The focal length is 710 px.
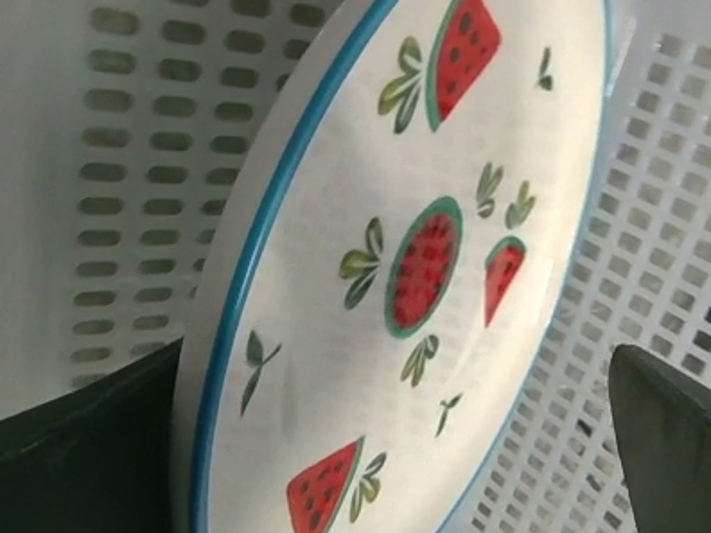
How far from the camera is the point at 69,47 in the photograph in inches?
6.28

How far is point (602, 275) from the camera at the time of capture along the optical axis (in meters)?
0.26

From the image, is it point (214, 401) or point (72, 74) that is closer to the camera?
point (214, 401)

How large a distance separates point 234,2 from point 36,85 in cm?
4.8

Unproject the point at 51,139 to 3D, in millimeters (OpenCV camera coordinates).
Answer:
(-67, -28, 164)

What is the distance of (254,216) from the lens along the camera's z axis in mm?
110

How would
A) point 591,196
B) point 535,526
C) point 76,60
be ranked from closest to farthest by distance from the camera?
point 76,60
point 591,196
point 535,526

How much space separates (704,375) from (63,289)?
0.695 feet

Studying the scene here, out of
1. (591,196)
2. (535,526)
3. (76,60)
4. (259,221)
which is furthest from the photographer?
(535,526)

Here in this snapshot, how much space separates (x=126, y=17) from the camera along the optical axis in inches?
6.41

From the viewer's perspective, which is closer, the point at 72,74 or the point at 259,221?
the point at 259,221

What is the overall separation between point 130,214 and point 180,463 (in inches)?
3.32

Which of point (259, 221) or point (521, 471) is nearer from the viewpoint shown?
point (259, 221)

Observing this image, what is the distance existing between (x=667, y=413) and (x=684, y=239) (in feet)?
0.50

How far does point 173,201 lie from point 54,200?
0.03 meters

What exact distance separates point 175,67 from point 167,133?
0.054ft

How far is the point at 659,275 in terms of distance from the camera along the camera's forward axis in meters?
0.25

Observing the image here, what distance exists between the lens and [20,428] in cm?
9.9

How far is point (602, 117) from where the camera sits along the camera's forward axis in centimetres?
23.8

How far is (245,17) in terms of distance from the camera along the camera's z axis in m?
0.17

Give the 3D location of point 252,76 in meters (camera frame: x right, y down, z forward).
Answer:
(-0.026, -0.048, 0.183)

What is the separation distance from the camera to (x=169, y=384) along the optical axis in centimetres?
12.7

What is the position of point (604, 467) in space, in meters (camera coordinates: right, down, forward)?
(0.106, 0.086, 0.288)
